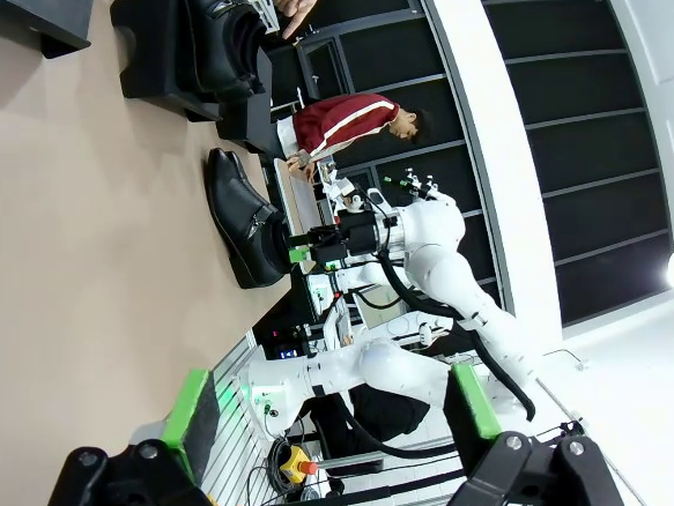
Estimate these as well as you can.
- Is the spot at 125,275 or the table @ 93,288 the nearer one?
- The table @ 93,288
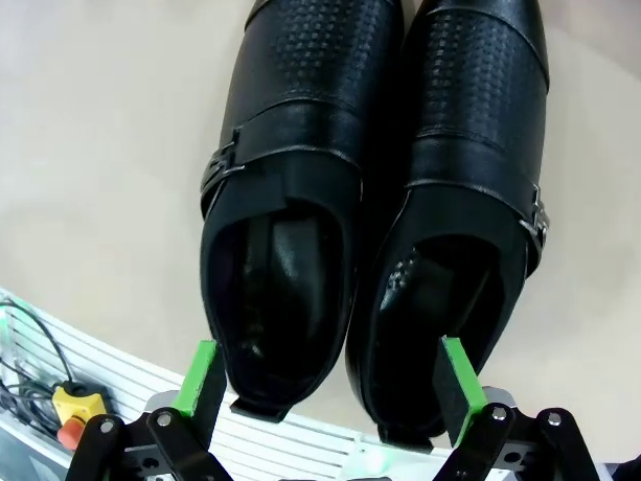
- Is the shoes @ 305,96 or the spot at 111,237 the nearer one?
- The shoes @ 305,96
